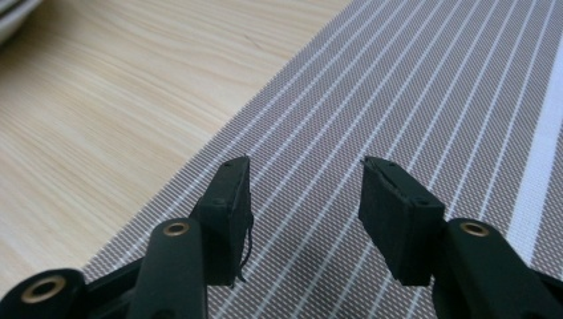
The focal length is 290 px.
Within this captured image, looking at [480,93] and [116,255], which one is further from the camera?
[480,93]

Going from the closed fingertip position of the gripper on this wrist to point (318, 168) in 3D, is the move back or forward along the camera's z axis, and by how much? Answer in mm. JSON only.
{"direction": "forward", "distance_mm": 43}

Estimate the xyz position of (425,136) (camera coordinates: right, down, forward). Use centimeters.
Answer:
(8.3, -1.3, 16.5)

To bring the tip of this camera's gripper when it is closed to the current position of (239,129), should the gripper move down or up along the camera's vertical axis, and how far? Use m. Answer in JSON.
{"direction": "up", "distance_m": 0.024}

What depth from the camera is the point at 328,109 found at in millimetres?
178

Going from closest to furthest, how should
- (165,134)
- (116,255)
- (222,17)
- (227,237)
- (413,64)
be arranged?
(227,237) → (116,255) → (165,134) → (413,64) → (222,17)

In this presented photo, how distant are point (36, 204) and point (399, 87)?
21.9cm

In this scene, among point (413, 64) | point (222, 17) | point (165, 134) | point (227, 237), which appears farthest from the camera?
point (222, 17)

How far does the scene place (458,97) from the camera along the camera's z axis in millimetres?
181

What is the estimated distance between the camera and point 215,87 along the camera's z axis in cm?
19.3

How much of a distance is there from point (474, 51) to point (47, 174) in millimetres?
286

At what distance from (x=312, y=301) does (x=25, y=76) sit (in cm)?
24.3

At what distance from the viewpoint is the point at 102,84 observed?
19.7 cm

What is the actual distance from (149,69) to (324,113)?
0.128 m

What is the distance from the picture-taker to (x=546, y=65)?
7.69 inches

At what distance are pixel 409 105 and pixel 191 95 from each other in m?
0.139

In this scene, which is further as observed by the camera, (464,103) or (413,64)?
(413,64)

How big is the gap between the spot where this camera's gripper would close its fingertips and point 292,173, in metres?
0.041

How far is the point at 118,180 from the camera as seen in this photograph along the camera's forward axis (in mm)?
155

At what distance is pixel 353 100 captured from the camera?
0.182 meters

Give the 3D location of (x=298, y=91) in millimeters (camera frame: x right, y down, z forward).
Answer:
(11, -44, 188)

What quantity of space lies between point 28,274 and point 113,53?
0.517ft

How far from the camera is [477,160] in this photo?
155 mm

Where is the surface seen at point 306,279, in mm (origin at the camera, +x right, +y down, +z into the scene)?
(11, 52, 124)

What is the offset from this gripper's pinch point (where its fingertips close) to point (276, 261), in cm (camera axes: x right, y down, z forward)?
(-1.1, 3.9, 1.6)

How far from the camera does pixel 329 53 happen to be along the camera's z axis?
0.684ft

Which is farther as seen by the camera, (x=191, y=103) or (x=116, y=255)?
(x=191, y=103)
